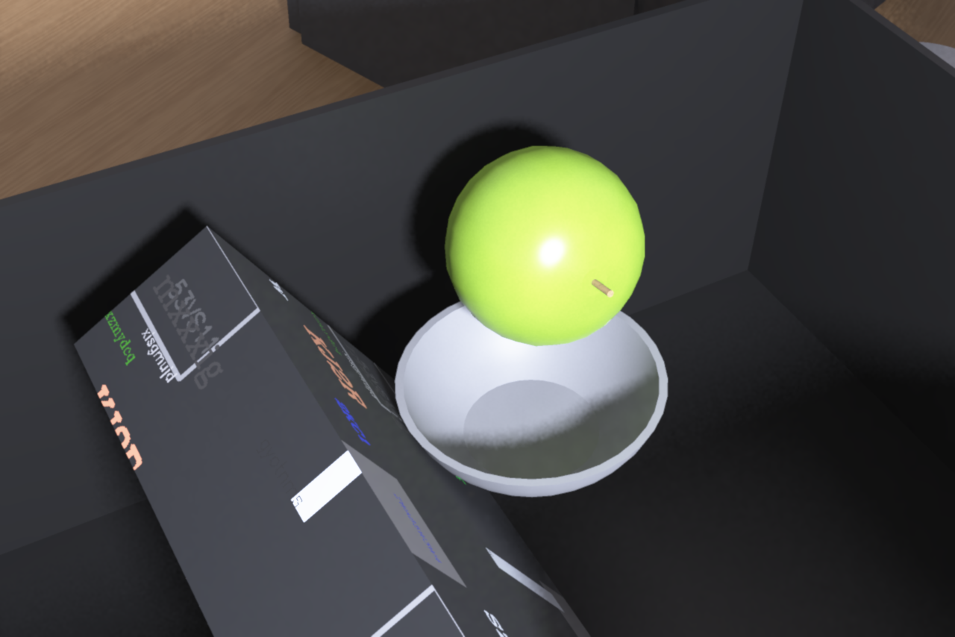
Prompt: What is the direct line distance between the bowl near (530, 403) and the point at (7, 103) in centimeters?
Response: 41.4 centimeters

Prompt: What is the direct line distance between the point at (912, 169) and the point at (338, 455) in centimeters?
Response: 29.3 centimeters

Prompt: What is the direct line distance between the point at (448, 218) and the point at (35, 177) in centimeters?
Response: 28.6 centimeters

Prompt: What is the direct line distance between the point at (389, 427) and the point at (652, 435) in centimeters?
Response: 18.1 centimeters

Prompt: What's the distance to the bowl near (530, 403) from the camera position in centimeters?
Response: 53.7 centimeters

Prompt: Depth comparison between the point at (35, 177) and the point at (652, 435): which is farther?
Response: the point at (35, 177)

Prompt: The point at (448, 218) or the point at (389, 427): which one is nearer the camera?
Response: the point at (389, 427)

